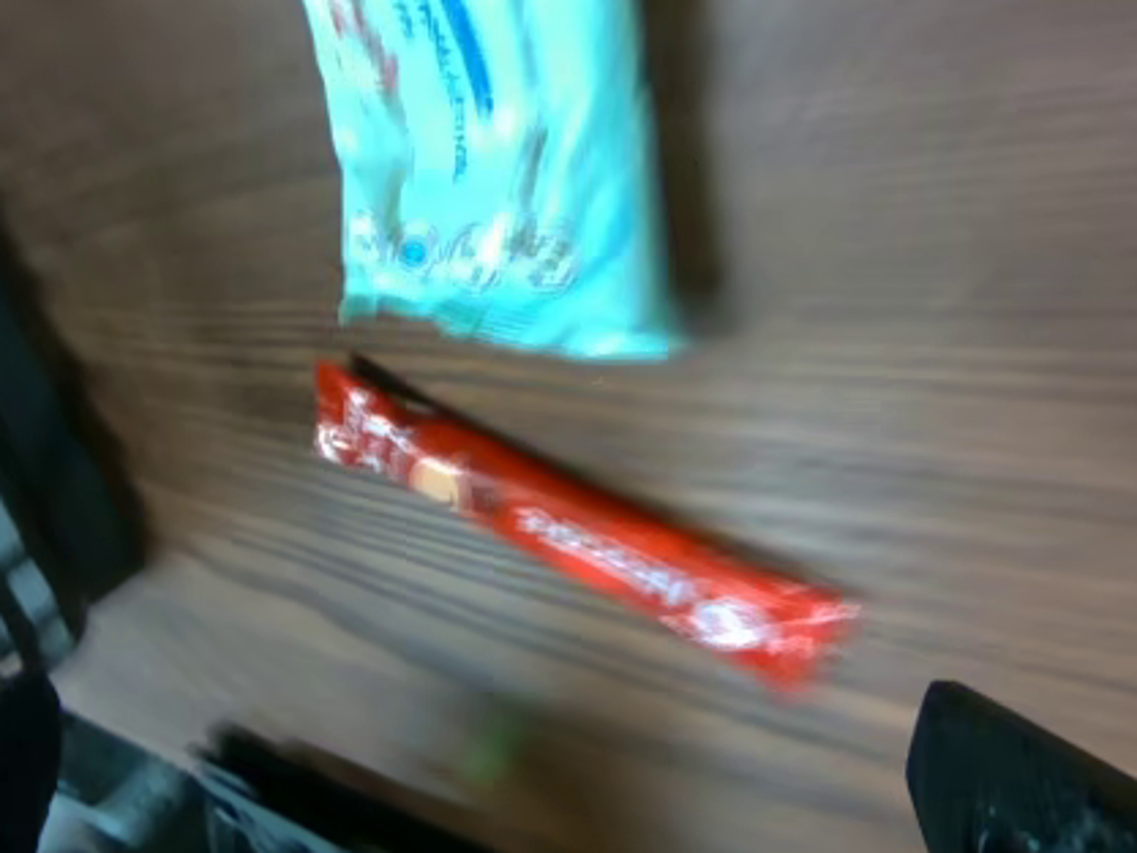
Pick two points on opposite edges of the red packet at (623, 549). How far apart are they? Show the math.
Actual size ~ 15.3 cm
Opposite edges: (319, 402), (827, 648)
Size in pixels = sqrt((827 - 319)**2 + (648 - 402)**2) = 564 px
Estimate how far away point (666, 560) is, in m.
0.219
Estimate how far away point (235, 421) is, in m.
0.314
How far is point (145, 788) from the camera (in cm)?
53.0
